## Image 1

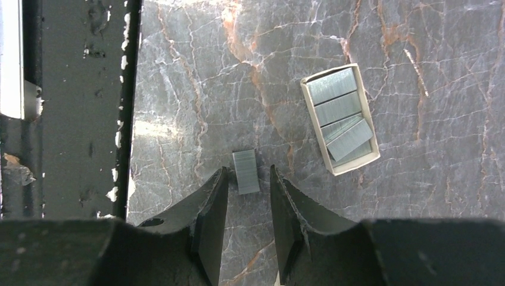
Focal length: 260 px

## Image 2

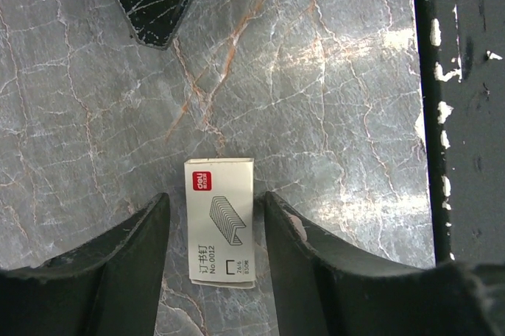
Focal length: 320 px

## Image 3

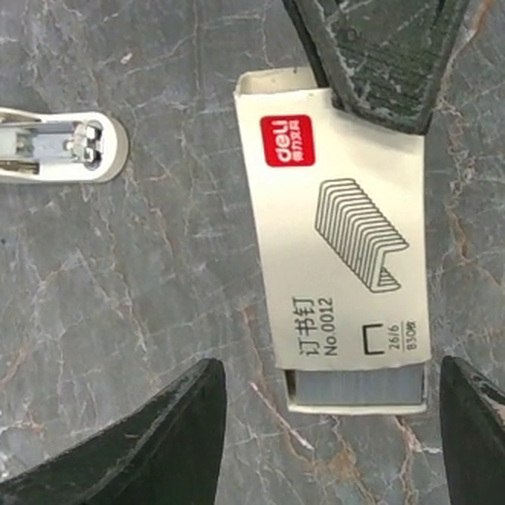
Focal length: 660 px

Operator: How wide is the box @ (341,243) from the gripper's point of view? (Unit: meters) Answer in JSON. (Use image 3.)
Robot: {"value_m": 0.028}
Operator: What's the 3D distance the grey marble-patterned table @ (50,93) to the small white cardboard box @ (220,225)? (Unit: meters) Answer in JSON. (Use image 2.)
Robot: {"value_m": 0.109}
